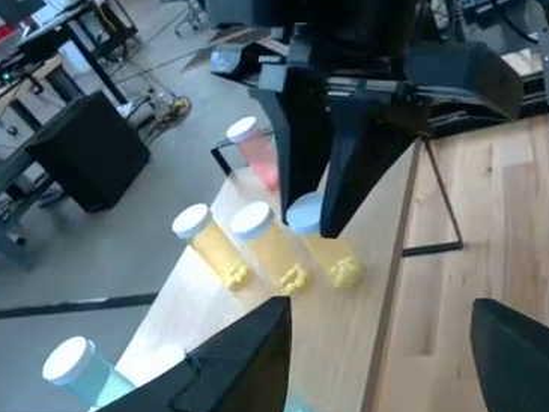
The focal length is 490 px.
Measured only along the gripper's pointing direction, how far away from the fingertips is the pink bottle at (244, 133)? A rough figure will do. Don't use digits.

twelve inches

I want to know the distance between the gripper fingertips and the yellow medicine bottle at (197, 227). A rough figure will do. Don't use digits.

nine inches

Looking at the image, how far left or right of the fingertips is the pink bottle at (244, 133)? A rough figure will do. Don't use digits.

left: four inches

